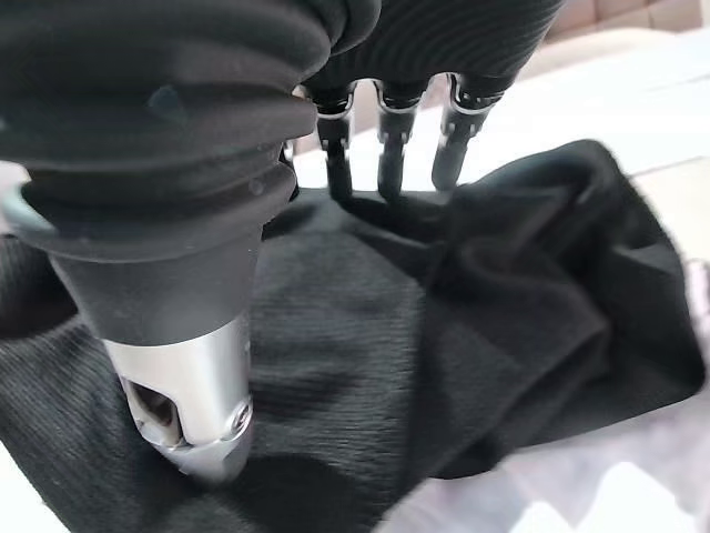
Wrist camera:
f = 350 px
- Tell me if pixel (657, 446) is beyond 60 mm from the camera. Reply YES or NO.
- YES
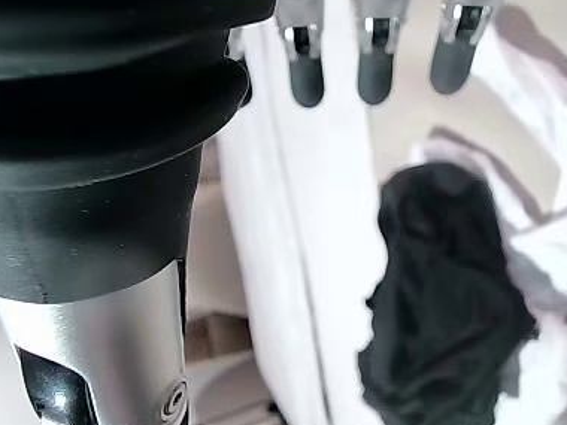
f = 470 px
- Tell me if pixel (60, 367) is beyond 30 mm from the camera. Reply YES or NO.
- YES
